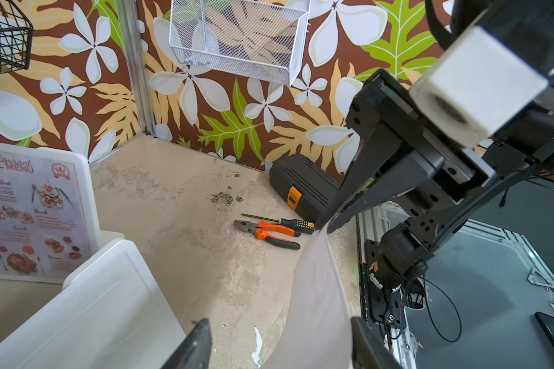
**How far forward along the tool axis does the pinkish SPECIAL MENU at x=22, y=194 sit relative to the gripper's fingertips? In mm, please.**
222 millimetres or so.

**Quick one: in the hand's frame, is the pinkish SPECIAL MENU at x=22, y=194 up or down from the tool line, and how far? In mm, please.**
Move the gripper 46 millimetres down.

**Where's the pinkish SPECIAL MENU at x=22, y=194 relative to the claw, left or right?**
Should be left.

